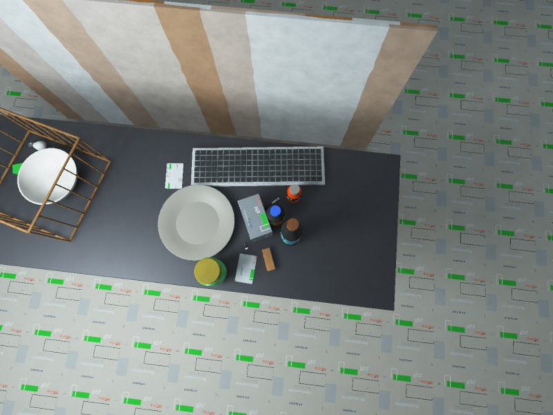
Query: what is the distance from camera to the bowl at (44, 175) minus the distance to the jar at (210, 271)
Tell me briefly.
Result: 17.4 centimeters behind.
Query: How far into the scene is the plate at (195, 222), counting from the camera? Tell me briefly.
Result: The plate at (195, 222) sits about 114.2 centimeters away.
Query: Does the gap between the lens and the bottle at (291, 232) exceed 50 centimeters? (yes/no)
Result: Yes
Query: Depth to the surface at (547, 205), please. Tell me briefly.
Result: That's 176.2 centimeters.
Query: Can you tell me which is farther away, the surface at (60, 291) or the surface at (278, 211)? Tell me briefly.
Result: It would be the surface at (60, 291).
